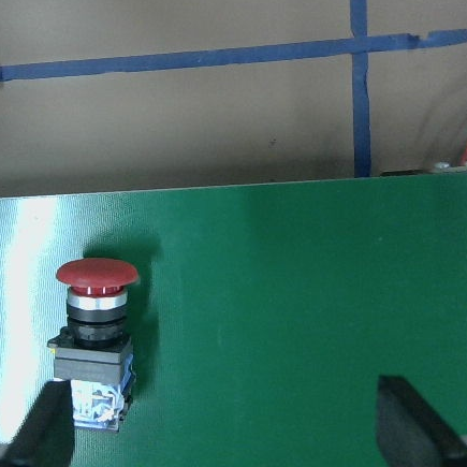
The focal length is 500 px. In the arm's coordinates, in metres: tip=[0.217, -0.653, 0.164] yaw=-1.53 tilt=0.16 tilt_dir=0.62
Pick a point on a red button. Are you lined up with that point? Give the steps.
Red button: at (92, 276)
Where the gripper would land: (225, 323)
Gap right in the image ≈ -0.064 m
Gap up in the image ≈ 0.028 m
Image right, in the arm's axes = (cos(yaw), sin(yaw)) = (cos(-1.53), sin(-1.53)) = (0.041, -0.999)
Image up, in the arm's axes = (-sin(yaw), cos(yaw)) = (0.999, 0.041)
Move = gap right × image right + gap up × image up = -0.064 × (0.041, -0.999) + 0.028 × (0.999, 0.041) = (0.025, 0.065) m
New position = tip + move = (0.217, -0.653) + (0.025, 0.065) = (0.242, -0.588) m
Length of the move = √(0.025² + 0.065²) = 0.070 m
Lined up (within 0.02 m)? 0.070 ≥ 0.02, so no
